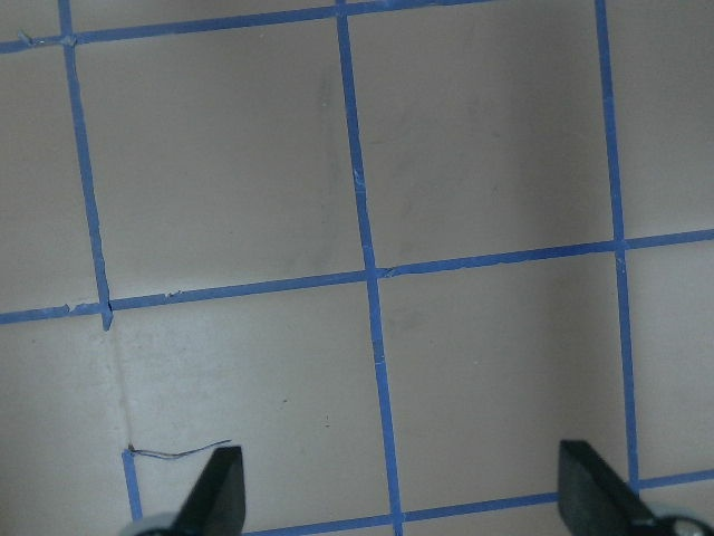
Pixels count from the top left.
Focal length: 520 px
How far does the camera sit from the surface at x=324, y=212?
The camera is 47.9 centimeters from the surface at x=324, y=212.
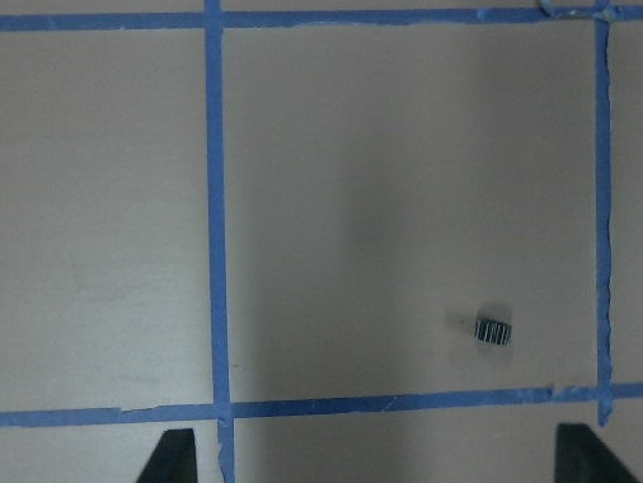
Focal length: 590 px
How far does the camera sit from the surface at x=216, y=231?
The camera is 36.6 centimeters from the surface at x=216, y=231.
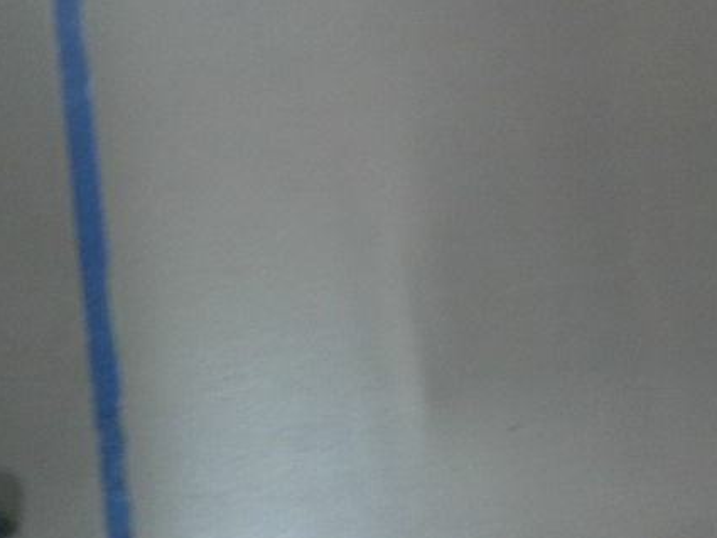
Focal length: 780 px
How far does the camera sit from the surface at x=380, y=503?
The camera is 22.5 centimeters from the surface at x=380, y=503.
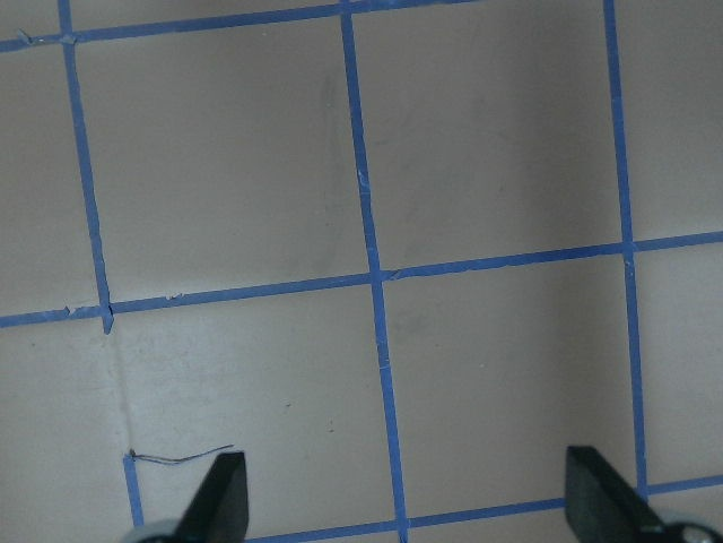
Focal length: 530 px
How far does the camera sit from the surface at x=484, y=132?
The camera is 47.7 centimeters from the surface at x=484, y=132.
